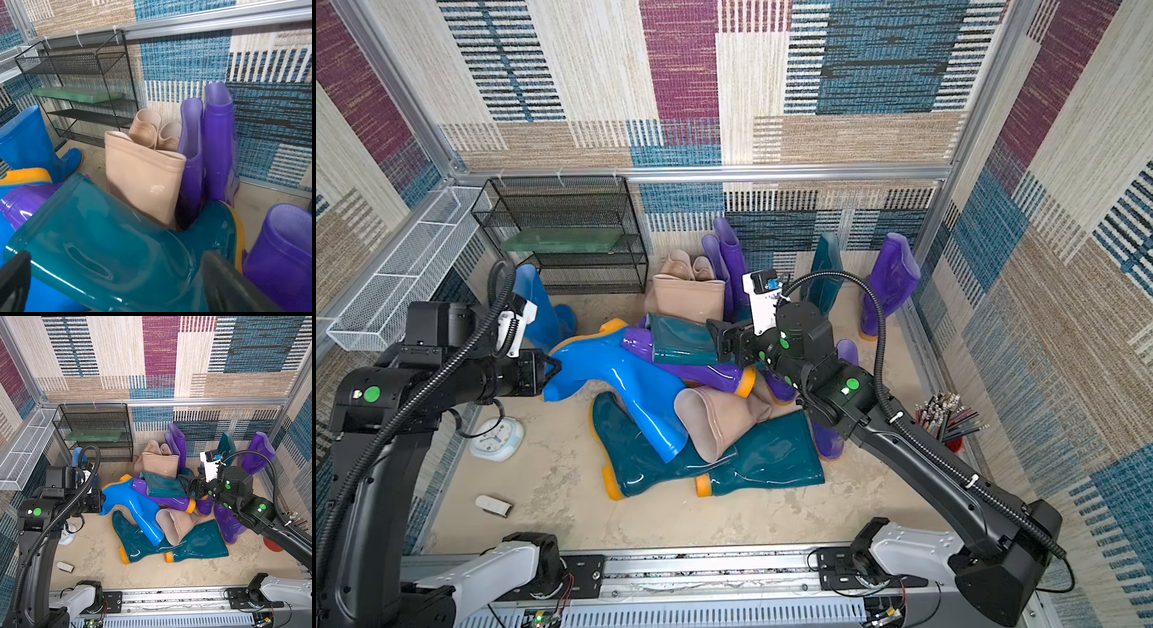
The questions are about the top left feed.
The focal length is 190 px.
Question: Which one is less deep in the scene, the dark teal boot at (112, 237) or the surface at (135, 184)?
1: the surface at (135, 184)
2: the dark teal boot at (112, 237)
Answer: 2

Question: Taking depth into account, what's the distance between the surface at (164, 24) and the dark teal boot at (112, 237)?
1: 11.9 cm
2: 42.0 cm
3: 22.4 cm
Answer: 2

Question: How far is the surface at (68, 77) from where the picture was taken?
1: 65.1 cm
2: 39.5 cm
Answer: 1

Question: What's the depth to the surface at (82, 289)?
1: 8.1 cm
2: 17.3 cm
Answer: 2

